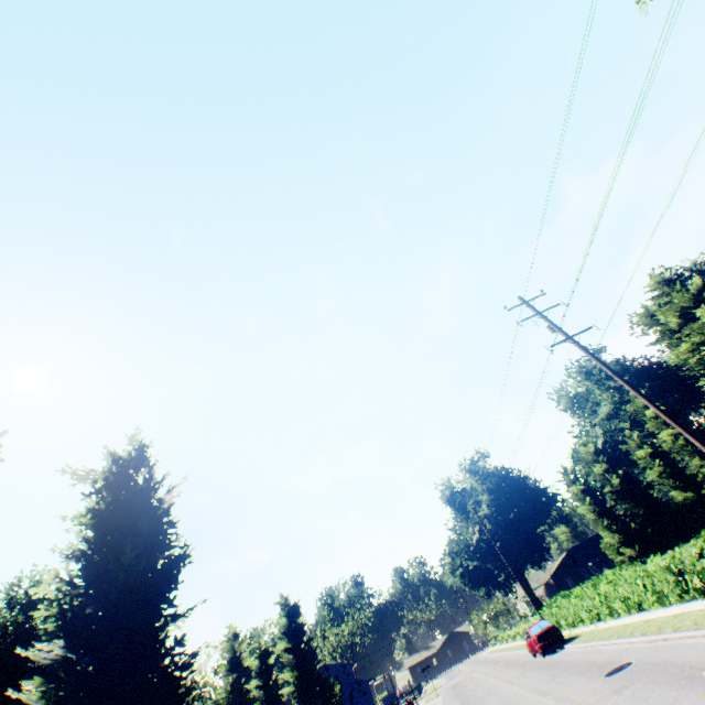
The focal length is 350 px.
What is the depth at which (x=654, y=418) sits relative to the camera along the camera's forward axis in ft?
146

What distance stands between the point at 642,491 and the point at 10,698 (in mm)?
67772

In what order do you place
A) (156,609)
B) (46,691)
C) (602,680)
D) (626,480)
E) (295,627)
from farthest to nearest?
1. (295,627)
2. (626,480)
3. (602,680)
4. (156,609)
5. (46,691)

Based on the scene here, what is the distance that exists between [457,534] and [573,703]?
53.5 metres

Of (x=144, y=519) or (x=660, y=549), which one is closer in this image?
(x=144, y=519)

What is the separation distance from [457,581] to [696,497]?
33.2 metres

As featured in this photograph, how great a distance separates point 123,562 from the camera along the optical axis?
338 inches

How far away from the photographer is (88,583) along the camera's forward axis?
7.62m

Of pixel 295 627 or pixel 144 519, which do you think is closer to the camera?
pixel 144 519

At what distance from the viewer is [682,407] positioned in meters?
55.8

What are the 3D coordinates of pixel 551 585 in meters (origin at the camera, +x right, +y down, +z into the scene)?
(37.12, 43.50, 65.81)

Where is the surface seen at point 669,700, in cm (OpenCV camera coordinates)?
(707, 776, 787)

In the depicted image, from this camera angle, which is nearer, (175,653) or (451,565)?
(175,653)

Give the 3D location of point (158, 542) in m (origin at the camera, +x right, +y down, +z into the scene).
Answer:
(-5.01, 4.89, 9.08)

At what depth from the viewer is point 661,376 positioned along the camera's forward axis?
56.9 metres

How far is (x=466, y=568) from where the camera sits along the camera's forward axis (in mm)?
55188

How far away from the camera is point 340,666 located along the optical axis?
66.0 metres

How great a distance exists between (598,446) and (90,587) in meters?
62.9

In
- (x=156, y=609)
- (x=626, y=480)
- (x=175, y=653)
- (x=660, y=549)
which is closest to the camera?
(x=175, y=653)

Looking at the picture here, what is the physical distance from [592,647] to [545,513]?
4909 cm

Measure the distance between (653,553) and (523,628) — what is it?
20.4 m

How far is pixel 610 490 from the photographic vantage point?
39.8 m

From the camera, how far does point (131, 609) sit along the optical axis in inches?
322
